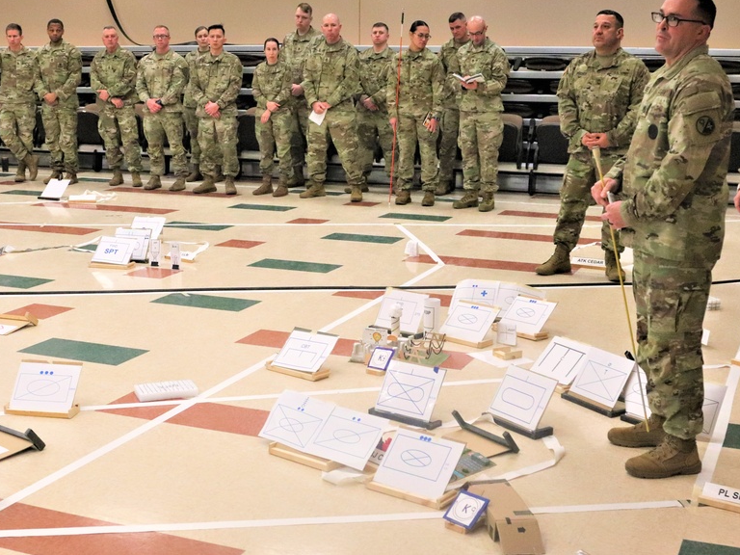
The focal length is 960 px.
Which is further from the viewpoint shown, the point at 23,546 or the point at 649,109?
the point at 649,109

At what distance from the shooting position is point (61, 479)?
3167 millimetres

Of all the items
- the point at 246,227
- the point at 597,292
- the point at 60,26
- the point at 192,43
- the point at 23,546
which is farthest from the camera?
the point at 192,43

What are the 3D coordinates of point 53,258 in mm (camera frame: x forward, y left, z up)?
(6902, 2308, 137)

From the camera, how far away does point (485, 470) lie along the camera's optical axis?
131 inches

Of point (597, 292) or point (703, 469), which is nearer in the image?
point (703, 469)

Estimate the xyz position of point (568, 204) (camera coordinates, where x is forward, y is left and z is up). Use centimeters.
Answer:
(635, -130, 48)

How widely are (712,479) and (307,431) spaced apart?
1.40m

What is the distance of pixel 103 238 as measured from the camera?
6.79 metres

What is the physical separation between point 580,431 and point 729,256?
418 cm

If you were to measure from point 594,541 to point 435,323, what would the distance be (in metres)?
2.13

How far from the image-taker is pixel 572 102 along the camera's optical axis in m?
6.25

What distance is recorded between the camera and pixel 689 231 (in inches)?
124

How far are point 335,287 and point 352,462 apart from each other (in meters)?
2.90

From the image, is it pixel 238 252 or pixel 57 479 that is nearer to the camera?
pixel 57 479

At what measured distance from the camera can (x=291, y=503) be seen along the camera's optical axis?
303cm

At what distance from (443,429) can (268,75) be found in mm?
7307

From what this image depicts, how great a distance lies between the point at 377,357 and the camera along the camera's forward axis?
438 centimetres

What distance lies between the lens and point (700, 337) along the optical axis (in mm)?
3221

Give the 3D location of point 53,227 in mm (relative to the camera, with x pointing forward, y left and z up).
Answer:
(8219, 2749, 431)

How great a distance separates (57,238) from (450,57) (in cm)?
432

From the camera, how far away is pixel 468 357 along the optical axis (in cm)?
467

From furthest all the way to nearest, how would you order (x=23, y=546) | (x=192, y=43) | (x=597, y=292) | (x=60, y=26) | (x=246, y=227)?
(x=192, y=43) > (x=60, y=26) > (x=246, y=227) > (x=597, y=292) > (x=23, y=546)
